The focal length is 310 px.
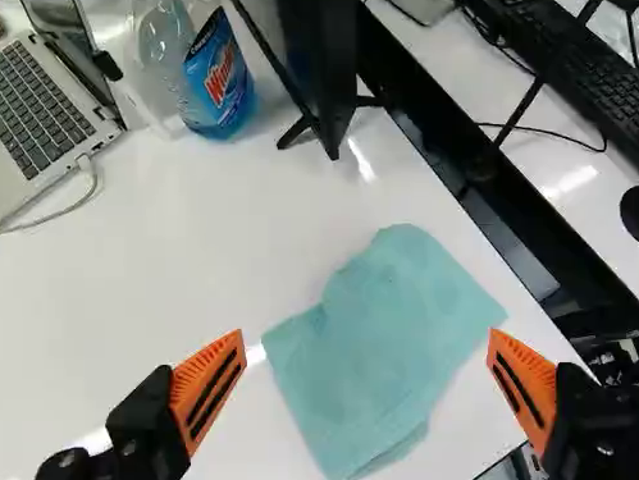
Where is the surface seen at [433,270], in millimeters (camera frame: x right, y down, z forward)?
(121, 32, 311)

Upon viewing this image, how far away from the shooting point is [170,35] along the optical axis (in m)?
0.333

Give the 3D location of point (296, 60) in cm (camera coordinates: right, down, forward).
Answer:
(-2.0, -16.9, 31.1)

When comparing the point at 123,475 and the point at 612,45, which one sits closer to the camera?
the point at 123,475

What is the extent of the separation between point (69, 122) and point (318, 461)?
524 millimetres

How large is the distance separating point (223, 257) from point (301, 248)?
0.296 ft

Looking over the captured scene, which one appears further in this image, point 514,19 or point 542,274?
point 514,19

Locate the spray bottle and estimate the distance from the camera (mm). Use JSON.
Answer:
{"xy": [201, 72], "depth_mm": 362}

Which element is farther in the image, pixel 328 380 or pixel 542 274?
pixel 542 274

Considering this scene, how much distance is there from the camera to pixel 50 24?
0.490m

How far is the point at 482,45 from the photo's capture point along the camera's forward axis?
0.449 m

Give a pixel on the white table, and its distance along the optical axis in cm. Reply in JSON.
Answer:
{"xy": [170, 297], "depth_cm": 35.8}

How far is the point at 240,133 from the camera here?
0.444 meters

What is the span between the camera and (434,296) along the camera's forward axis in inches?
11.87

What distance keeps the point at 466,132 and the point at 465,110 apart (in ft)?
0.094

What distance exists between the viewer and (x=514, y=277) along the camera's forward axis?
0.314m

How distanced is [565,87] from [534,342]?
1.129 feet

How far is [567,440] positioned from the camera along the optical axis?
8.7 cm

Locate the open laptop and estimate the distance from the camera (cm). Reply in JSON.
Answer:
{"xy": [23, 124], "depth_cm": 47.7}

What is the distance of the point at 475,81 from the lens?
0.424 m
